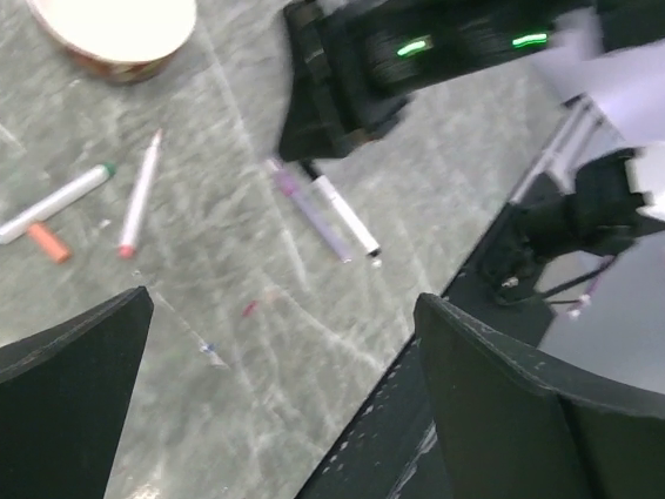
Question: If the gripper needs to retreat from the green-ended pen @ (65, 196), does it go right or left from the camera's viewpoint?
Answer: right

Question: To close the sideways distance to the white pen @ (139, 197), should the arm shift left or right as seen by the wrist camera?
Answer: left

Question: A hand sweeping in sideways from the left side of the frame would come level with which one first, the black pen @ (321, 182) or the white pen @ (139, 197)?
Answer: the white pen

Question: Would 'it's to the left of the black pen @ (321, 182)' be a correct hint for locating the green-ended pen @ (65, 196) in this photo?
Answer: yes

